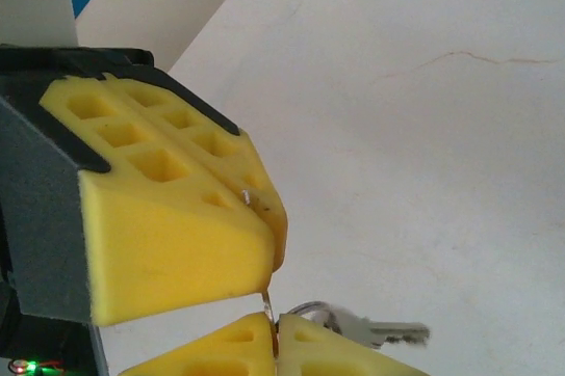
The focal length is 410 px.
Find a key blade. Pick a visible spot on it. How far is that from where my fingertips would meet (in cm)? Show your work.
Where the fingertips would meet: at (276, 336), depth ≈ 9.4 cm
Key blade: at (381, 332), depth ≈ 24.7 cm
Ahead = object depth − fingertip depth = 24.7 − 9.4 = 15.3 cm
Right of the fingertips ≈ 6.6 cm
Down from the fingertips ≈ 5.4 cm
Straight-line distance = √(ahead² + right² + down²) = √(15.3² + 6.6² + 5.4²) = 17.5 cm
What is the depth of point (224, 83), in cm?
50.0
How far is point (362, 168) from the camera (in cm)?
31.1
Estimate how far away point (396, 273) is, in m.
0.257
